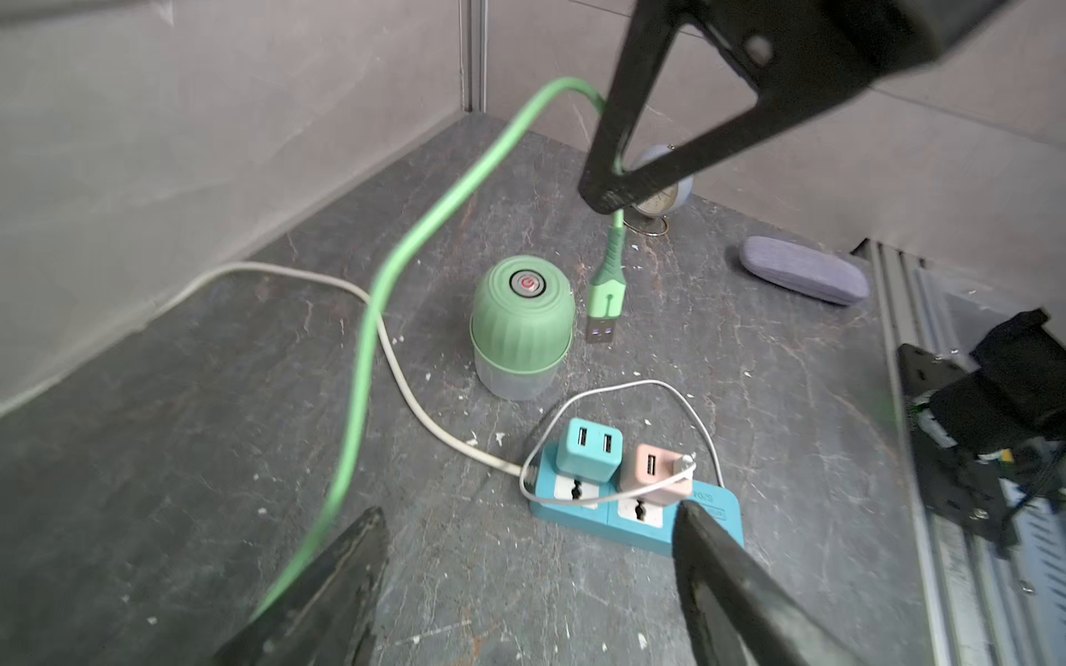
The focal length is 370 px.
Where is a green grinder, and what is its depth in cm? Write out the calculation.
Position in the image: (523, 297)
Endpoints: (513, 399), (530, 256)
Apparent size = sqrt((530 - 513)^2 + (399 - 256)^2) = 144 px
Real size ≈ 12.1 cm
Distance = focal length * real size / apparent size = 370 * 12.1 / 144 = 31.1 cm
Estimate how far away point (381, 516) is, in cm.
9.2
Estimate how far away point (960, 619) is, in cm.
28.5
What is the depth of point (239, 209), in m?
0.43
